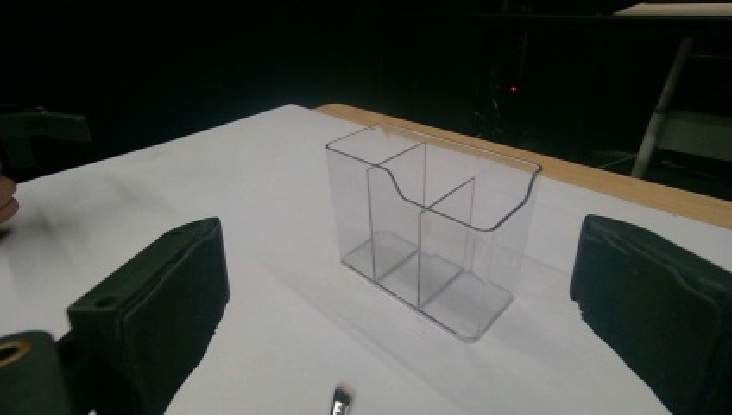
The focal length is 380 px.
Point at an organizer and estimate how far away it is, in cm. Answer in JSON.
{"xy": [423, 237], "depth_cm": 22.2}
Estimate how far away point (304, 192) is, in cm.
41.5
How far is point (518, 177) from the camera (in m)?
0.23
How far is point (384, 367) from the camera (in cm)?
22.6
